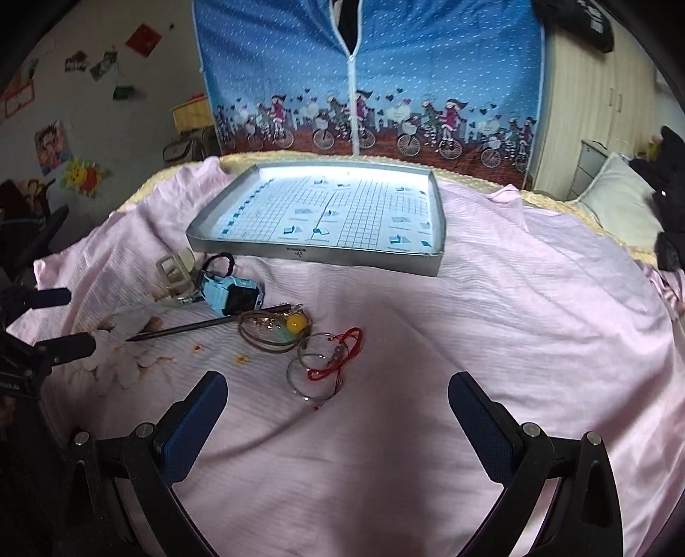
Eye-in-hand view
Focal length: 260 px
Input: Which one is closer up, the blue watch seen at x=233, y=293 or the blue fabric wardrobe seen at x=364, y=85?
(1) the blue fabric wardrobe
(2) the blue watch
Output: 2
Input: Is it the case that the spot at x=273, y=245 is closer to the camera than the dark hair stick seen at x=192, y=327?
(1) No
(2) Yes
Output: 1
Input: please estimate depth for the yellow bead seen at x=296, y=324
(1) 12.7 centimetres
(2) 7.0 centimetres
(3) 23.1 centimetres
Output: 3
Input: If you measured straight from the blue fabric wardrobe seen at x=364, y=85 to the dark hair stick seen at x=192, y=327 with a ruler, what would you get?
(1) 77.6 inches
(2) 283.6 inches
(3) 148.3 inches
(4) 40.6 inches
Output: 4
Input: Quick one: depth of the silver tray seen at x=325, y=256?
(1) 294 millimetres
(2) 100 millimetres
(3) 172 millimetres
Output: 1
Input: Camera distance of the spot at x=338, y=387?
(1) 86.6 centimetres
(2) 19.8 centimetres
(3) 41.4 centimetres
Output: 2
